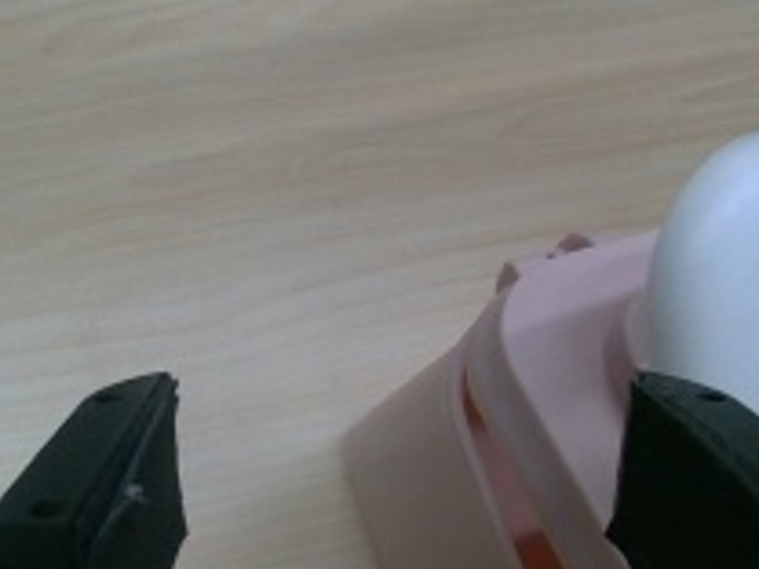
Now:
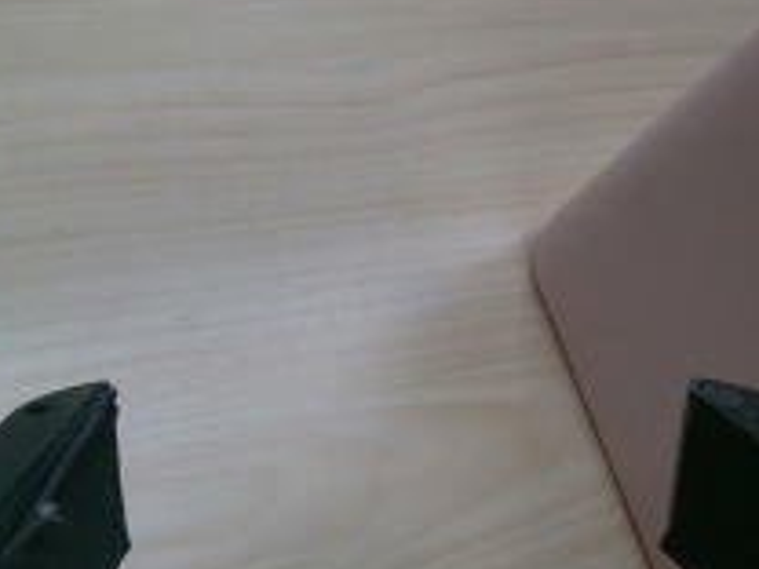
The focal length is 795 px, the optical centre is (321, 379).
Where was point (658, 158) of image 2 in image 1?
[395, 425]
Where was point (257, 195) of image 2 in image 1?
hidden
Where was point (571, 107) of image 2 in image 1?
[387, 309]
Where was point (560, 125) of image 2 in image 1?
[377, 327]
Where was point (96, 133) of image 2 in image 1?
out of view
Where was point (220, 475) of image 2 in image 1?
out of view
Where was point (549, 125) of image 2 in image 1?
[367, 328]
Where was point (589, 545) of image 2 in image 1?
out of view
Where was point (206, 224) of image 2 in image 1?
hidden
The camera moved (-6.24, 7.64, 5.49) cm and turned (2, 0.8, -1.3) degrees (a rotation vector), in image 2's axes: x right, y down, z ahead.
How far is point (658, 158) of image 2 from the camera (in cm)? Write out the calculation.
Match in image 1: (395, 425)
Lens distortion: small
Without the rotation = (395, 425) rotated by (-2, -0.8, 1.3) degrees = (383, 454)
Disparity in y = 454 − 158 = 296 px
Pixels from centre = 454 − 379 = 75 px
Depth = (focal length × move down − pixels from centre × move ahead) / disparity = (795 × 7.64 − 75 × 5.49) / 296 = (6073.8 − 411.75) / 296 = 5662.05 / 296 = 19.1 cm
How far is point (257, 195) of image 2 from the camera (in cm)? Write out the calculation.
Match in image 1: hidden, so can't triangulate
Depth by eye ≈ 23.3 cm
